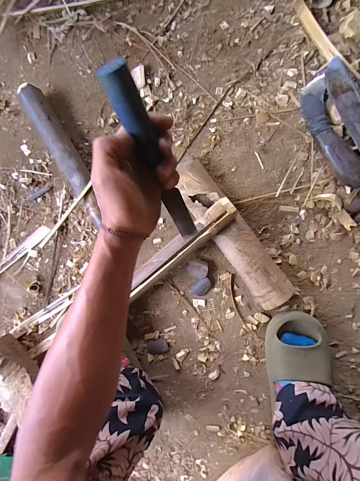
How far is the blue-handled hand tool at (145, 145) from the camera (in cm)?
27.8
